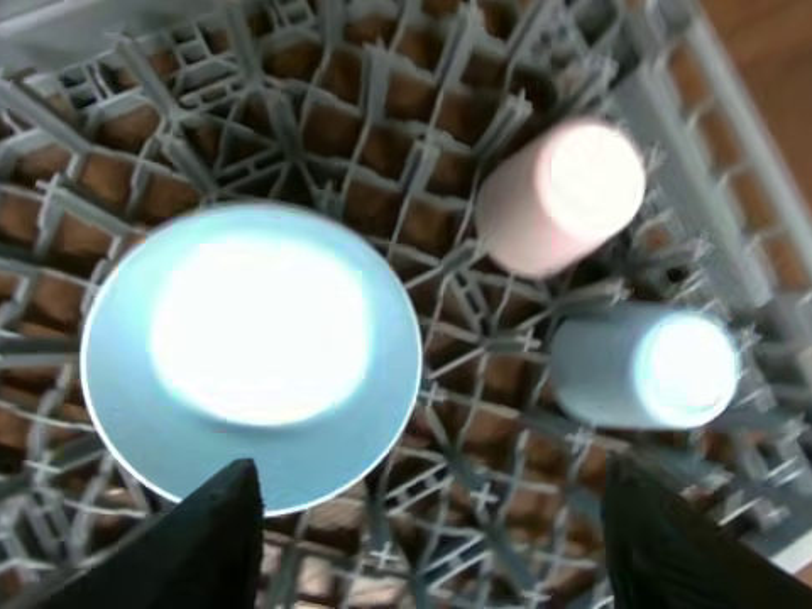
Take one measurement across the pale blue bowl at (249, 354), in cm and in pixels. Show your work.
Real span ≈ 12.1 cm
Edges: (84, 328), (418, 384)
Span in pixels = sqrt((418 - 84)^2 + (384 - 328)^2) = 339 px
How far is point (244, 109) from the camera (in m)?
0.33
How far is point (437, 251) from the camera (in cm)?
34.3
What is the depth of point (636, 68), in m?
0.33
